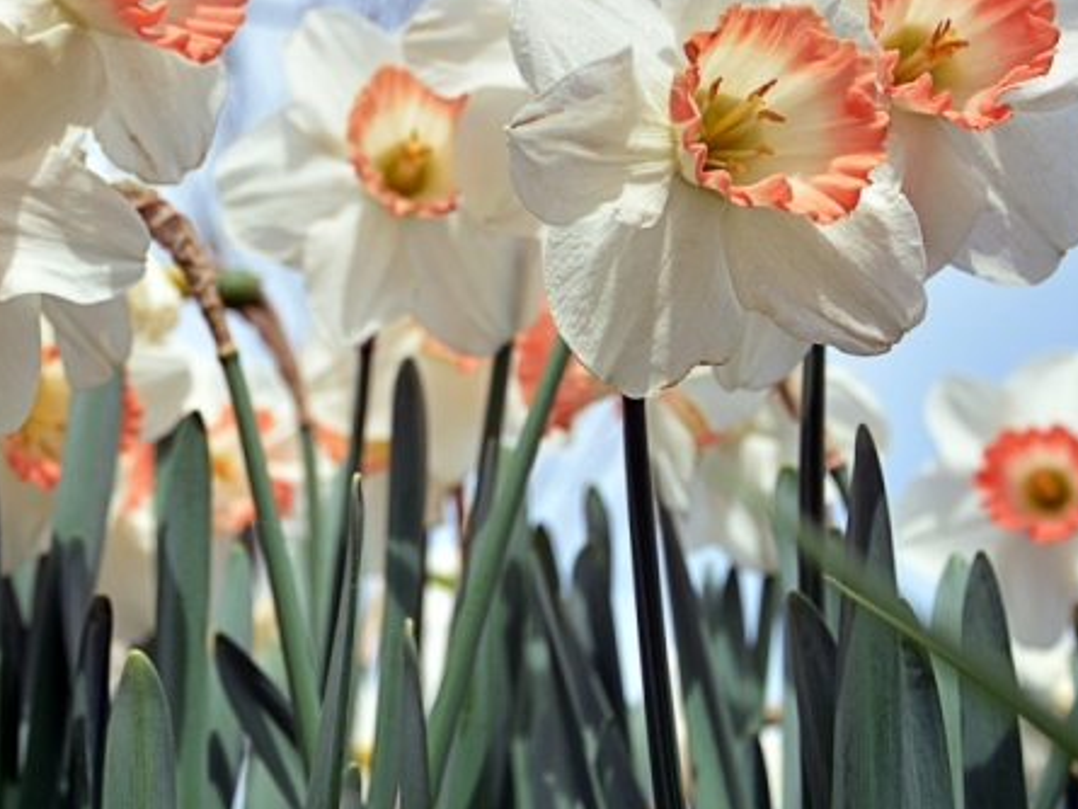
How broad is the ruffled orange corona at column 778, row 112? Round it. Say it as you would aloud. Two inches
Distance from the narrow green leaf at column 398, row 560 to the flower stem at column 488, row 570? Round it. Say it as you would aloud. Two inches
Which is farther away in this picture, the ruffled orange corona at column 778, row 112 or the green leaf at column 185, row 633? The green leaf
